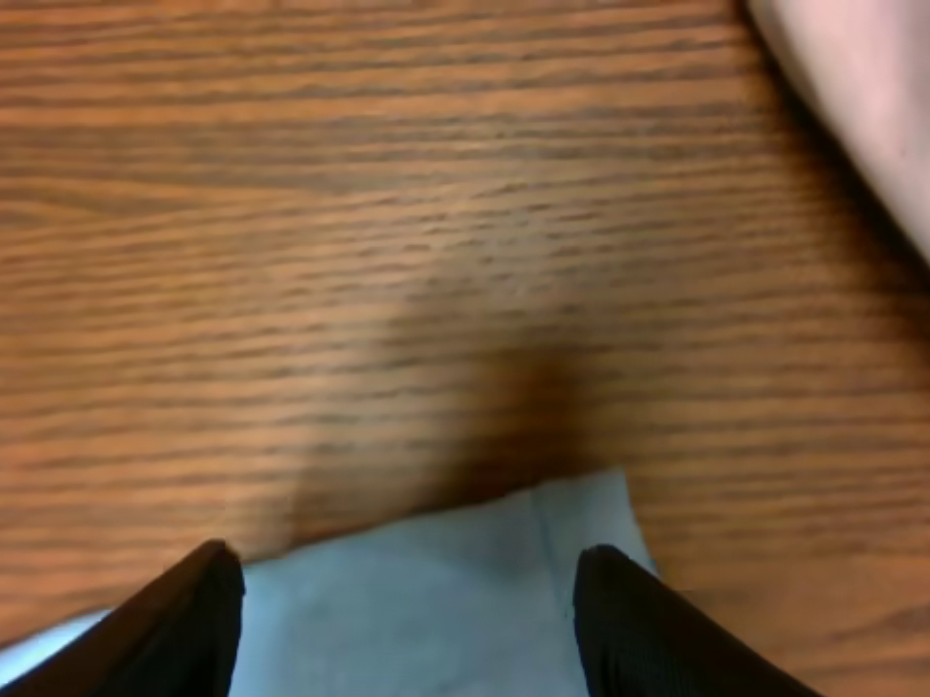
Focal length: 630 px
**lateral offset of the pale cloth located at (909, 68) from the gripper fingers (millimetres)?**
Right 73 mm

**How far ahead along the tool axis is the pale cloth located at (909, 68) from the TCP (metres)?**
Roughly 0.027 m

